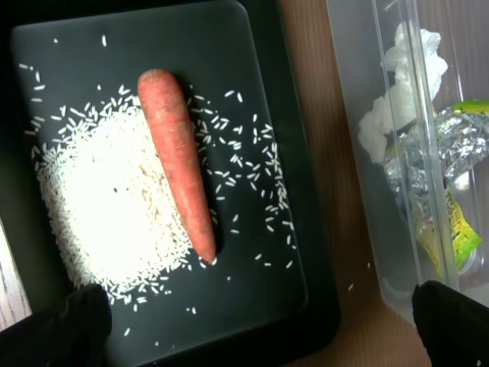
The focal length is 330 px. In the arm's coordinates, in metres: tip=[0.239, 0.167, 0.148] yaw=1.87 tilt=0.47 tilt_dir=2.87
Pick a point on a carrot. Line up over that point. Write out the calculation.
Carrot: pixel (160, 92)
Spot straight below the gripper: (205, 219)
Gap right in the picture ≈ -0.028 m
Gap up in the picture ≈ 0.085 m
Picture right, in the arm's axes = (cos(yaw), sin(yaw)) = (cos(1.87), sin(1.87)) = (-0.295, 0.956)
Picture up, in the arm's axes = (-sin(yaw), cos(yaw)) = (-0.956, -0.295)
Move = gap right × picture right + gap up × picture up = -0.028 × (-0.295, 0.956) + 0.085 × (-0.956, -0.295) = (-0.073, -0.052) m
Target = tip + move = (0.239, 0.167) + (-0.073, -0.052) = (0.166, 0.115) m
Distance to move = √((-0.073)² + (-0.052)²) = 0.090 m
Lined up to begin with (within 0.02 m)? 0.090 ≥ 0.02, so no
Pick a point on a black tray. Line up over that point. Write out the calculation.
Black tray: pixel (264, 321)
Spot straight below the gripper: (205, 219)
Gap right in the picture ≈ 0.049 m
Gap up in the picture ≈ -0.087 m
Picture right, in the arm's axes = (cos(yaw), sin(yaw)) = (cos(1.87), sin(1.87)) = (-0.295, 0.956)
Picture up, in the arm's axes = (-sin(yaw), cos(yaw)) = (-0.956, -0.295)
Move = gap right × picture right + gap up × picture up = 0.049 × (-0.295, 0.956) + (-0.087) × (-0.956, -0.295) = (0.069, 0.073) m
Target = tip + move = (0.239, 0.167) + (0.069, 0.073) = (0.308, 0.240) m
Distance to move = √(0.069² + 0.073²) = 0.100 m
Lined up to begin with (within 0.02 m)? 0.100 ≥ 0.02, so no
